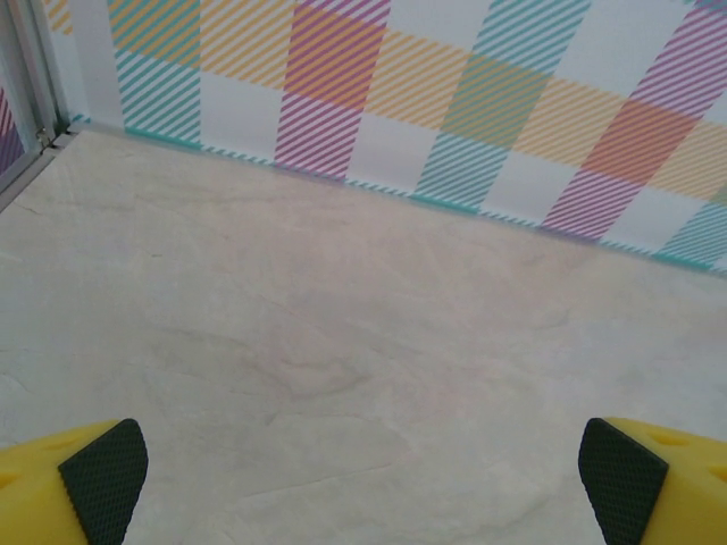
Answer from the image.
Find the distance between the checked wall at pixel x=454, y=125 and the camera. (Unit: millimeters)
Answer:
487 mm
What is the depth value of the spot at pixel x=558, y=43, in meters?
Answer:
0.425 m
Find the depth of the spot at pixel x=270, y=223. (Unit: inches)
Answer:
17.2 in
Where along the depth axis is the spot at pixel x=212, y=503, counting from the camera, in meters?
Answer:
0.267 m
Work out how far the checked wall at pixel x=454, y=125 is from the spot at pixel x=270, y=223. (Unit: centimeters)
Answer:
22.8 cm
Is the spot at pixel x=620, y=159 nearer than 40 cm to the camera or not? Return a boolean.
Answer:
false
